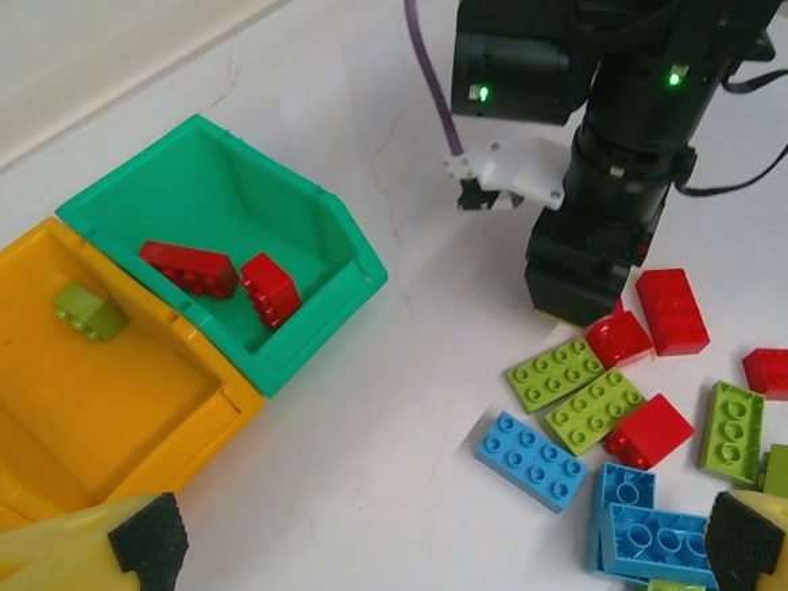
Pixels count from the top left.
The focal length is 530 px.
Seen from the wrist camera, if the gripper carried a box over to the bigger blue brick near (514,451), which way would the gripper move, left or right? right
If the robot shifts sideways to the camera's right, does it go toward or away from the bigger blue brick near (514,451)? toward
